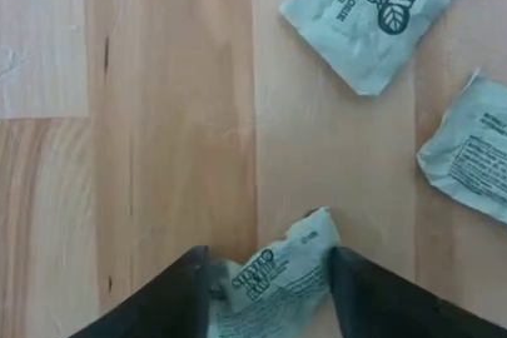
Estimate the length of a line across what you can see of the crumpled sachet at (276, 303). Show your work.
Real size ≈ 2.5 cm
Edge pixels: (252, 255), (292, 335)
Size in pixels = √((292 - 252)² + (335 - 255)²) = 89 px
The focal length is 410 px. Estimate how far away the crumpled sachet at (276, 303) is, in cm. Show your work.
Distance = focal length × real size / size in pixels = 410 × 2.5 / 89 = 11.5 cm
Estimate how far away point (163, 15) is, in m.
0.10
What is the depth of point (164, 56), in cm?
10.5
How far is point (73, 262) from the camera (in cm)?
10.7
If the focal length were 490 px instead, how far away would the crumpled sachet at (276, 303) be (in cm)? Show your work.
Distance = focal length × real size / size in pixels = 490 × 2.5 / 89 = 13.8 cm
